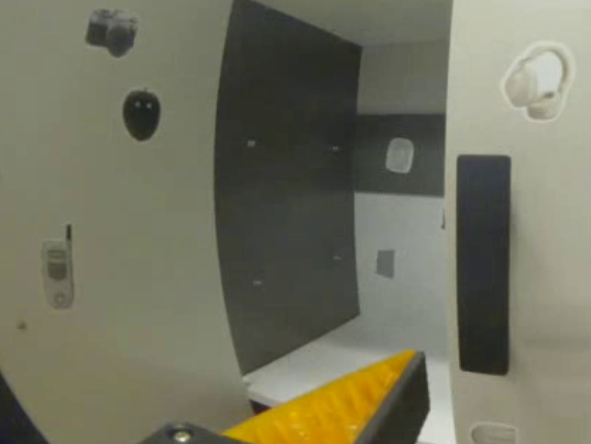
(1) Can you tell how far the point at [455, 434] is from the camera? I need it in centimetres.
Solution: About 30.0 cm.
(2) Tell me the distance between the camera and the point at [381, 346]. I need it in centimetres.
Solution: About 52.3 cm.
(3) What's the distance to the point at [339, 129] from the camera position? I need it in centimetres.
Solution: 58.1 cm or so.
